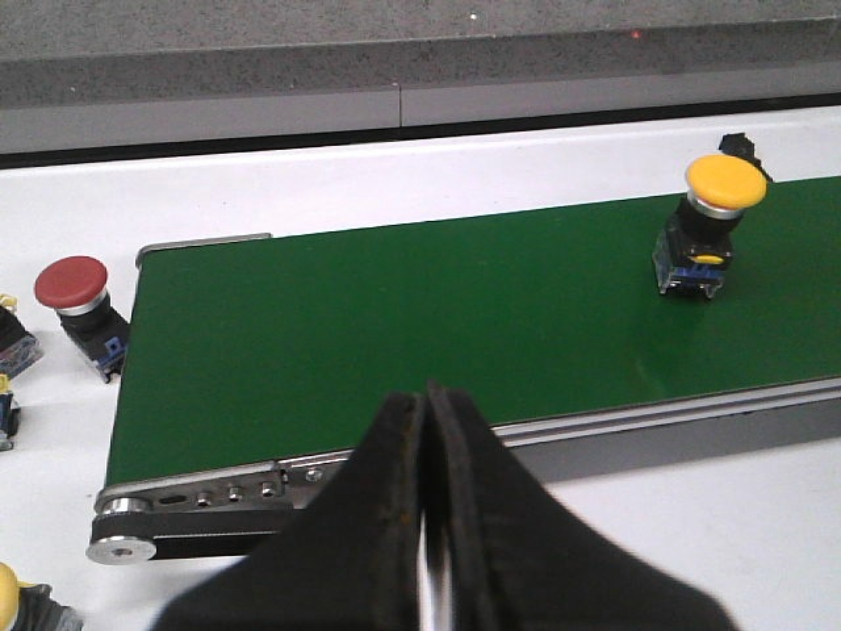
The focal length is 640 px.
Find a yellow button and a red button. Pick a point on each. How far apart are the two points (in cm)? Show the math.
Yellow button: pixel (728, 183), depth ≈ 31.2 cm
Red button: pixel (71, 281), depth ≈ 36.1 cm
Offset across the image ≈ 34.5 cm
Depth offset = 36.1 − 31.2 = 4.9 cm
Straight-line distance = √(offset across the image² + depth offset²) = √(34.5² + 4.9²) = 34.8 cm
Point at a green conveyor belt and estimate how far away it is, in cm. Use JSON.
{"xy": [270, 345], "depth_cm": 34.2}
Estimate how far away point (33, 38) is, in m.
0.495
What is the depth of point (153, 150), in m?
0.558
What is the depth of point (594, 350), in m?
0.341
